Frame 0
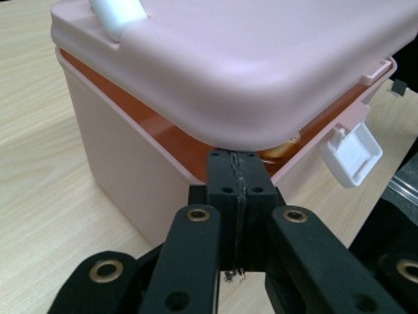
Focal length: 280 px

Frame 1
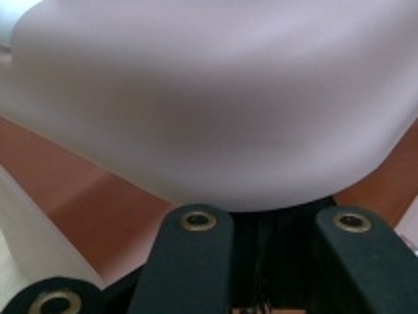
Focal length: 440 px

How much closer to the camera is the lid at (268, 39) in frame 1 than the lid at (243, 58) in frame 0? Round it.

2 cm.

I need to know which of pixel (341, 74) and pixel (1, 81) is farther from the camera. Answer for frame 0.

Pixel (1, 81).

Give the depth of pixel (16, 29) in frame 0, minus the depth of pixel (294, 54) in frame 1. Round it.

33 cm.

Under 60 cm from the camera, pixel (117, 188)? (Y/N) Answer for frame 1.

Y.

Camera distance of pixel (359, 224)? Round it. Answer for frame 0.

About 28 cm.

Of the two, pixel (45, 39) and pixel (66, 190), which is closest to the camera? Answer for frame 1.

Pixel (45, 39).

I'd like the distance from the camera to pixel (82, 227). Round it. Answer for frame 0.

About 23 cm.

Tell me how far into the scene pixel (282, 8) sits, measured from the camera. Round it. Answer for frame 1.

About 8 cm.

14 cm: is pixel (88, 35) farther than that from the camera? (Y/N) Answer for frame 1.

N.

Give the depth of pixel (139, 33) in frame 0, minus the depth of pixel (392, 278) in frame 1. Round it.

5 cm.

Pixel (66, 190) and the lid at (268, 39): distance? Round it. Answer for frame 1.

About 23 cm.

